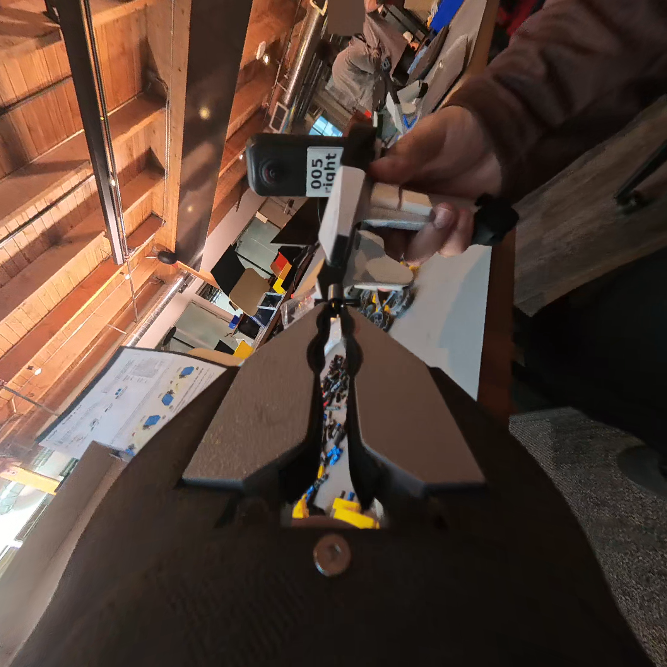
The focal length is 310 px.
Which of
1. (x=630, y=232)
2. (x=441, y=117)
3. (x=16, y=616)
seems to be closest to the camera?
(x=441, y=117)

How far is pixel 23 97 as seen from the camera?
2.797 meters

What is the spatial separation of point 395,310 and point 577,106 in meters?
0.243

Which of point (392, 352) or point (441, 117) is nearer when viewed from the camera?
point (392, 352)

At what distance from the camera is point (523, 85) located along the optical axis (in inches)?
7.86

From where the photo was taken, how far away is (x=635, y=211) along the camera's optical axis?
97.0cm

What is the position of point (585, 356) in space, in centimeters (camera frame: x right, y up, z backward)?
(23.8, -2.2, -29.3)

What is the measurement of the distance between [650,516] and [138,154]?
630.5 centimetres

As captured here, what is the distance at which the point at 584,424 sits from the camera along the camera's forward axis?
2.589 feet

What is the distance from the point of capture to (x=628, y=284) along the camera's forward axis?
265mm

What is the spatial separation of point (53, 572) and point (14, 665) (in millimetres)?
734

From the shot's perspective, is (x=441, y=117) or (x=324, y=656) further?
(x=441, y=117)

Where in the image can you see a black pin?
[334, 292]

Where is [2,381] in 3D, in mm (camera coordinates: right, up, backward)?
(-4253, -615, -4020)

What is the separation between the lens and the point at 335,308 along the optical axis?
0.462 ft

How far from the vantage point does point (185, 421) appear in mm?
77

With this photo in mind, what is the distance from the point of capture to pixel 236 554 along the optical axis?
49mm

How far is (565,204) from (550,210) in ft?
0.215
